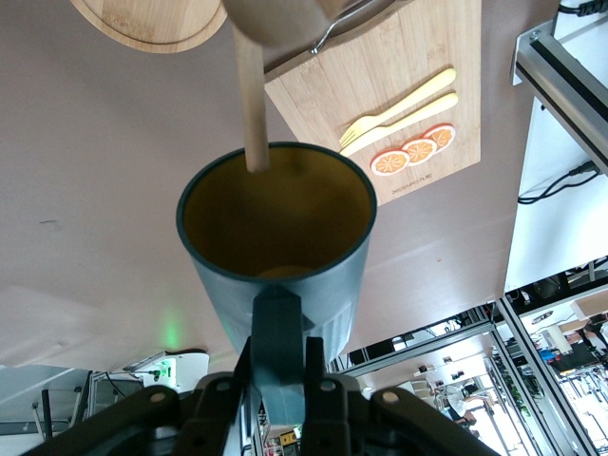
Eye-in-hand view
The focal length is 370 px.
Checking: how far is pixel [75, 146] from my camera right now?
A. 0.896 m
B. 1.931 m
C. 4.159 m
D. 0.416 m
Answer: D
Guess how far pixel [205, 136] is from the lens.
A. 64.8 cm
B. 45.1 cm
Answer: B
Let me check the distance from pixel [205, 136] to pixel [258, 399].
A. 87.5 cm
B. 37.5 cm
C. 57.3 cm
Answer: B
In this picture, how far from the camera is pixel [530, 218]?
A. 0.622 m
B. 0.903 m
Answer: B
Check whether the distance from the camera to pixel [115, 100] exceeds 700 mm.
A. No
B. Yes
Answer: A
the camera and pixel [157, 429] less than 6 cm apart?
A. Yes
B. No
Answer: B
